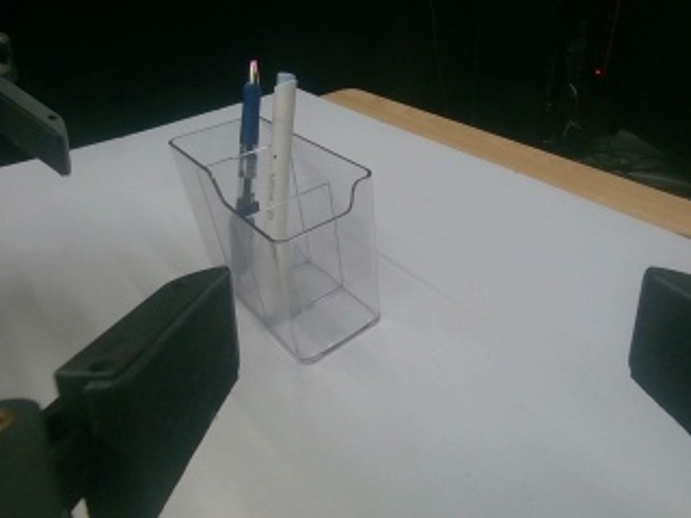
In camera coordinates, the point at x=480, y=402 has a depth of 24.1 cm.
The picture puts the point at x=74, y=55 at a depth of 87.7 cm.
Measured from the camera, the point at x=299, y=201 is 26.7 cm away.
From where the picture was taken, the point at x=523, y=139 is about 170.0 cm away.
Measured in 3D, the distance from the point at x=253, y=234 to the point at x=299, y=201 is 4.1 cm.
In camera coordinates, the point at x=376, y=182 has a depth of 45.1 cm.
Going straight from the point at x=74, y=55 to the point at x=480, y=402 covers 95.1 cm.
